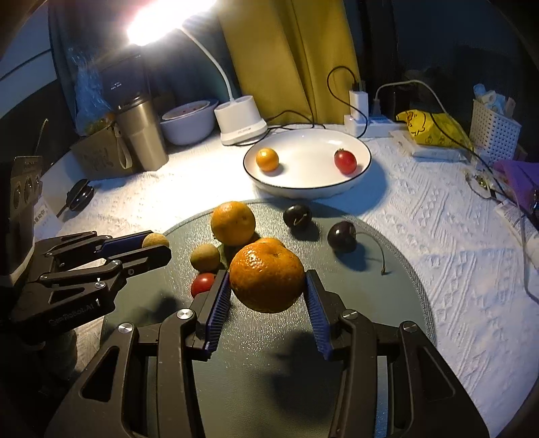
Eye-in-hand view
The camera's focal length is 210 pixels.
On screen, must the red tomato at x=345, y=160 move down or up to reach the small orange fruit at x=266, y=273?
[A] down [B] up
A
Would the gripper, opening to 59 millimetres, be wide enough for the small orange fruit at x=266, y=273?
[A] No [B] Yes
B
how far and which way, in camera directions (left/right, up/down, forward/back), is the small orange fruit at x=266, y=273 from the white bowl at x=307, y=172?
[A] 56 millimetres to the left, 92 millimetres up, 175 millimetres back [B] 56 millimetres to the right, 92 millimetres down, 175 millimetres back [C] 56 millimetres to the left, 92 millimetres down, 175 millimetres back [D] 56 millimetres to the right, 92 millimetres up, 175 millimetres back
C
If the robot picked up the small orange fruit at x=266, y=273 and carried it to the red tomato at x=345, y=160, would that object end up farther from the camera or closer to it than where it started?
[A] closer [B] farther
B
